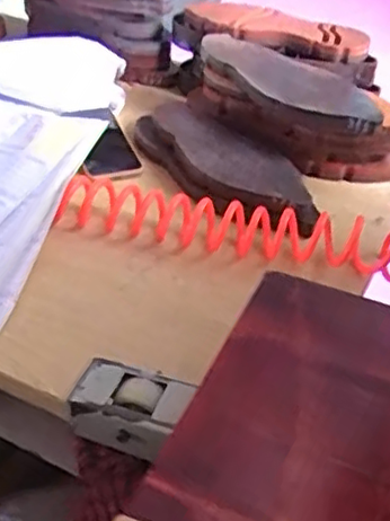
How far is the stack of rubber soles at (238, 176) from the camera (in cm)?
88.1
